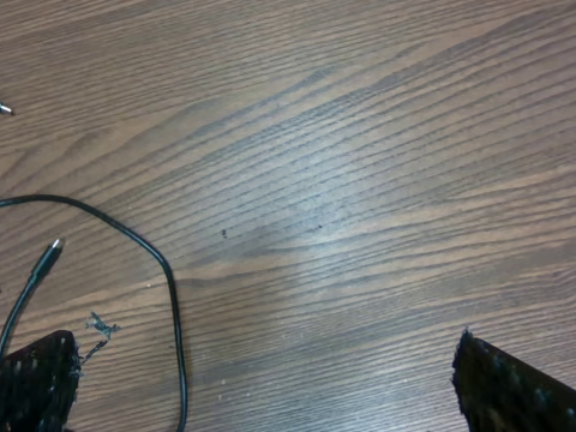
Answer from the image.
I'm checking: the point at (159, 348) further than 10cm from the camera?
yes
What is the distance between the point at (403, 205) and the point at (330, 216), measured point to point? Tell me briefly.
The direct distance between the point at (403, 205) and the point at (330, 216) works out to 5.5cm.
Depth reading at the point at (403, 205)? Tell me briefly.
The camera is separated from the point at (403, 205) by 29.1cm.
